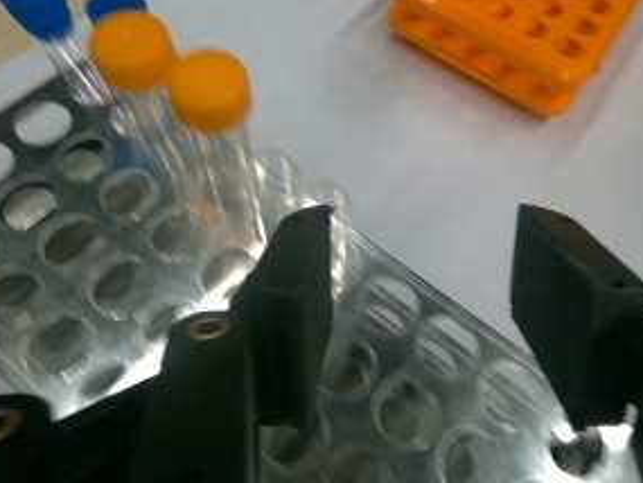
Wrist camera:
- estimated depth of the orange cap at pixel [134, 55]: 12.8 centimeters.
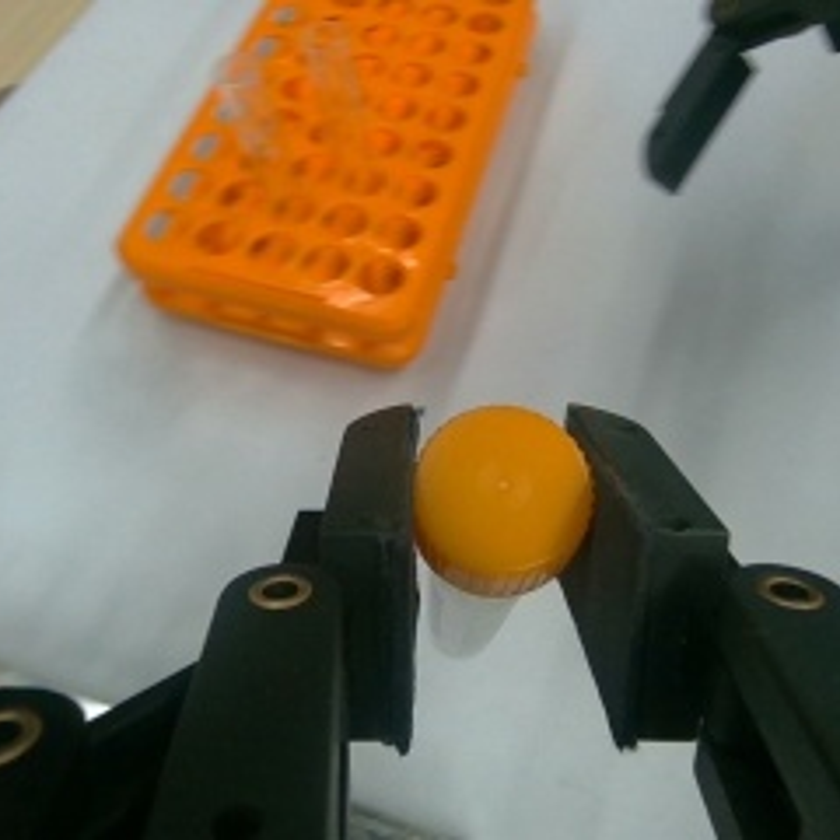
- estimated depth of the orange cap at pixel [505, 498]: 7.9 centimeters.
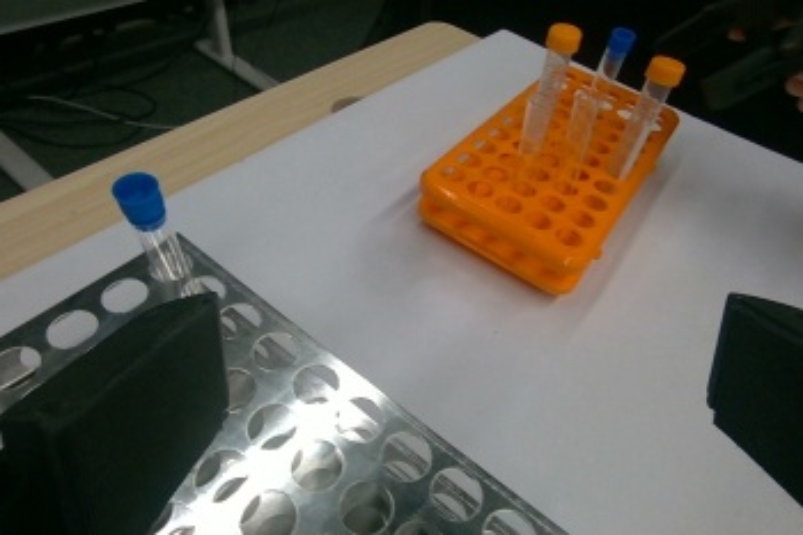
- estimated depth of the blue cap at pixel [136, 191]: 18.9 centimeters.
